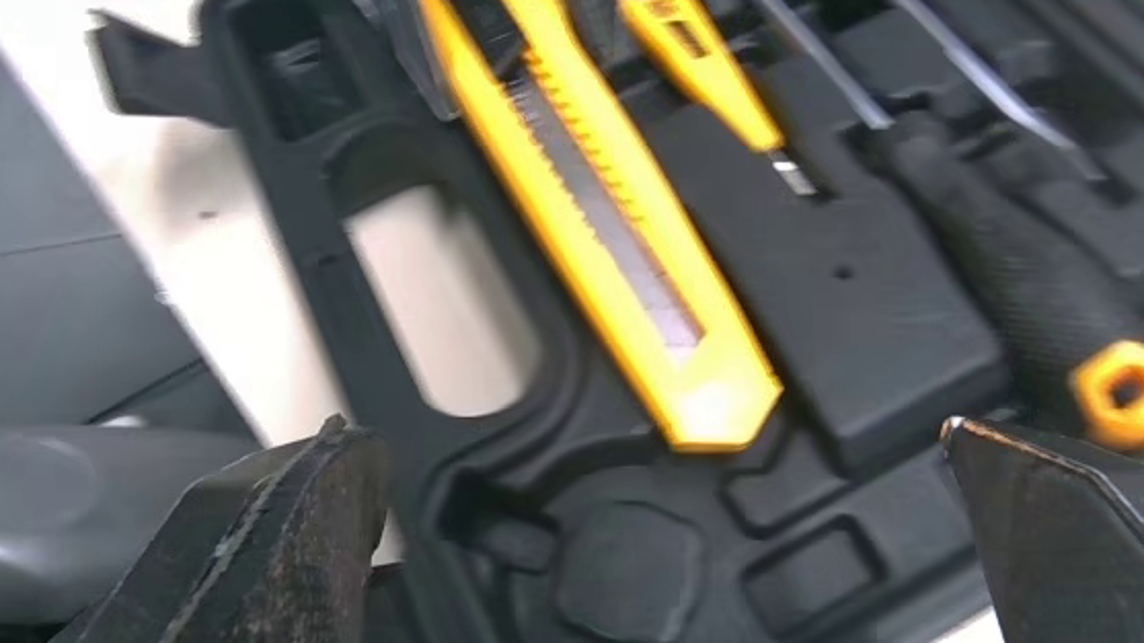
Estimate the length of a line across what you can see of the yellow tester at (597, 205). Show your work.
True size ≈ 3.1 cm
Edge pixels: (540, 239), (661, 169)
Apparent size = √((661 − 540)² + (239 − 169)²) = 140 px
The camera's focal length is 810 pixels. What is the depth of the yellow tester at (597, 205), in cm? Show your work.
Depth = focal length × true size / apparent size = 810 × 3.1 / 140 = 17.9 cm
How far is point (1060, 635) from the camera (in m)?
0.076
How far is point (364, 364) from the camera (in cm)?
15.8
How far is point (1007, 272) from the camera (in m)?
0.161
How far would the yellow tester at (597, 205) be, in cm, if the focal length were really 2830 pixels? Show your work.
Depth = focal length × true size / apparent size = 2830 × 3.1 / 140 = 62.7 cm
